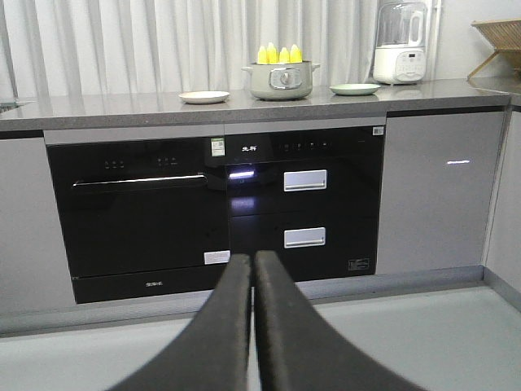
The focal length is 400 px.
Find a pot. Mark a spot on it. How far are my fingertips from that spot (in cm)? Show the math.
Where the fingertips would meet: pixel (252, 280), depth ≈ 12.0 cm
Pot: pixel (275, 81), depth ≈ 147.2 cm
Ahead = object depth - fingertip depth = 147.2 - 12.0 = 135.2 cm
Right of the fingertips ≈ 8.7 cm
Down from the fingertips ≈ -38.5 cm
Distance = √(ahead² + right² + down²) = √(135.2² + 8.7² + (-38.5)²) = 140.8 cm
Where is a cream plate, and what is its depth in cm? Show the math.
Location: (196, 97)
Opposite edges: (181, 97), (226, 97)
Span in pixels = 226 - 181 = 45 px
Real span ≈ 17.1 cm
Depth = focal length · real span / span in pixels = 400 · 17.1 / 45 = 152.0 cm
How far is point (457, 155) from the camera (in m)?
1.542
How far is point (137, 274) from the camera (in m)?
1.536
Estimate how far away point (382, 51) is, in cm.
188.3
